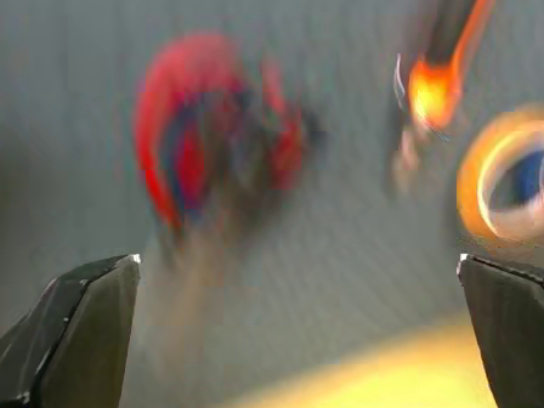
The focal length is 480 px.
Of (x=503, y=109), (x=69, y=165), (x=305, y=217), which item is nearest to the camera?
(x=69, y=165)

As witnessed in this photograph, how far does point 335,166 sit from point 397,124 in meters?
0.052

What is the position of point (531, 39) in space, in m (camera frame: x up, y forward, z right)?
(0.119, 0.354, 0.187)

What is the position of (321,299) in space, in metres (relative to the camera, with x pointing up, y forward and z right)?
(-0.074, 0.366, 0.038)

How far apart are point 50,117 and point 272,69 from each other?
4.36 inches

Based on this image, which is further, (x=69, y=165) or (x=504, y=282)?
(x=69, y=165)

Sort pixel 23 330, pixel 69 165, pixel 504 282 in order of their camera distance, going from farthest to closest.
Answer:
pixel 69 165 > pixel 504 282 > pixel 23 330

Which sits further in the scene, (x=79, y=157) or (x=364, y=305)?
(x=364, y=305)

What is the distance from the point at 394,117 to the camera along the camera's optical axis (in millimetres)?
313

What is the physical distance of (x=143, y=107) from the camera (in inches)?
8.74

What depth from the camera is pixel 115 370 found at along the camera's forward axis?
0.087 metres

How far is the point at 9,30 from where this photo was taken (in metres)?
0.180

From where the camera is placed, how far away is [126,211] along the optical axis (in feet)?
0.789

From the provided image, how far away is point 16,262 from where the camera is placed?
22.2 cm

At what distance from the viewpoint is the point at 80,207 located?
22.7 cm

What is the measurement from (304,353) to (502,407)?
311 mm

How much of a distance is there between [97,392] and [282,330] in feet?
0.961

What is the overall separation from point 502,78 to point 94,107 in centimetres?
29.0

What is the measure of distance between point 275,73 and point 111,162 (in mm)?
95

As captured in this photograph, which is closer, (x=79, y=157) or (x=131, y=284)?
(x=131, y=284)

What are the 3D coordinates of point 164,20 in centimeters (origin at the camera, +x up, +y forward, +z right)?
(7.9, 20.9, -4.6)

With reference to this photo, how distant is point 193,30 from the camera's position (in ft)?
0.718

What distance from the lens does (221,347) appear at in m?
0.332
